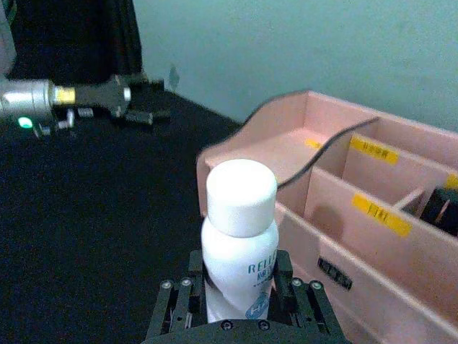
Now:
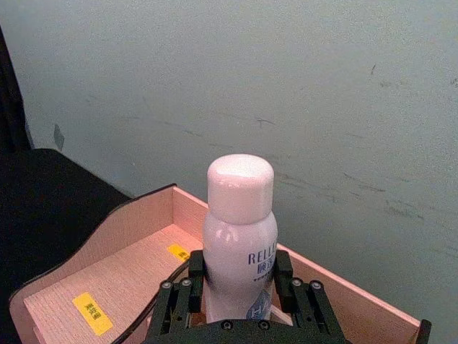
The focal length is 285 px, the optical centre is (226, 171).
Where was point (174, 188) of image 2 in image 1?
[308, 92]
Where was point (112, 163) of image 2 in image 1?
[227, 95]
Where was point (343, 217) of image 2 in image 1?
out of view
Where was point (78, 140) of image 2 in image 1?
[194, 78]
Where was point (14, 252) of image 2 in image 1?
[162, 154]
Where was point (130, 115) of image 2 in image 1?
[253, 44]
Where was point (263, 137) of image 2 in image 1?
[401, 44]
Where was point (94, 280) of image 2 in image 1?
[251, 155]
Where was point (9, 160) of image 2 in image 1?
[136, 97]
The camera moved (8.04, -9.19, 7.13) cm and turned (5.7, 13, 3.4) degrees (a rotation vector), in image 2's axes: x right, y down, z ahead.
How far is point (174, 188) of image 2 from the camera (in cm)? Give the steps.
In image 1: (308, 92)
Lens distortion: small
With the camera's turn undone = (308, 92) rotated by (-5.7, -13, -3.4) degrees = (236, 122)
Parallax in y = 122 − 188 = -66 px
Pixels from centre = 122 − 171 = -49 px
Depth = (focal length × move down − pixels from centre × move ahead) / parallax = (285 × (-9.19) − (-49) × 7.13) / (-66) = (-2619.15 − (-349.37)) / (-66) = -2269.78 / (-66) = 34.4 cm
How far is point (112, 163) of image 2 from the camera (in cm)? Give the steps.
In image 1: (227, 95)
Lens distortion: small
With the camera's turn undone = (227, 95) rotated by (-5.7, -13, -3.4) degrees = (158, 125)
Parallax in x = 158 − 112 = 46 px
Pixels from centre = 158 − 226 = -68 px
Depth = (focal length × move right − pixels from centre × move ahead) / parallax = (285 × 8.04 − (-68) × 7.13) / 46 = (2291.4 − (-484.84)) / 46 = 2776.24 / 46 = 60.4 cm
